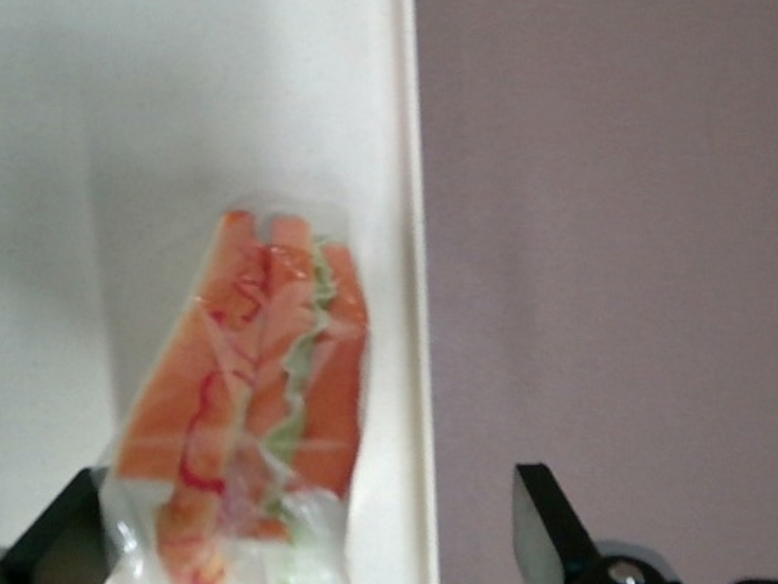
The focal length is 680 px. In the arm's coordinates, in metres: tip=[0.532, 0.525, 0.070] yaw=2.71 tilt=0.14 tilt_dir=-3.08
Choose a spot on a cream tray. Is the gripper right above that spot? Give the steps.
Cream tray: pixel (7, 83)
Spot straight below the gripper: (322, 471)
Offset right in the image: about -0.093 m
Offset up in the image: about 0.102 m
Image right, in the arm's axes = (cos(yaw), sin(yaw)) = (cos(2.71), sin(2.71)) = (-0.908, 0.418)
Image up, in the arm's axes = (-sin(yaw), cos(yaw)) = (-0.418, -0.908)
Move = offset right * image right + offset up * image up = -0.093 * (-0.908, 0.418) + 0.102 * (-0.418, -0.908) = (0.042, -0.131) m
New position = tip + move = (0.532, 0.525) + (0.042, -0.131) = (0.574, 0.394) m
Length of the move = sqrt(0.042^2 + (-0.131)^2) = 0.138 m
Lined up (within 0.02 m)? 0.138 >= 0.02, so no
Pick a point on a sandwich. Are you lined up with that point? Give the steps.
Sandwich: pixel (256, 399)
Spot straight below the gripper: (322, 471)
Offset right in the image: about -0.014 m
Offset up in the image: about 0.019 m
Image right, in the arm's axes = (cos(yaw), sin(yaw)) = (cos(2.71), sin(2.71)) = (-0.908, 0.418)
Image up, in the arm's axes = (-sin(yaw), cos(yaw)) = (-0.418, -0.908)
Move = offset right * image right + offset up * image up = -0.014 * (-0.908, 0.418) + 0.019 * (-0.418, -0.908) = (0.005, -0.023) m
New position = tip + move = (0.532, 0.525) + (0.005, -0.023) = (0.537, 0.502) m
Length of the move = sqrt(0.005^2 + (-0.023)^2) = 0.024 m
Lined up (within 0.02 m)? 0.024 >= 0.02, so no
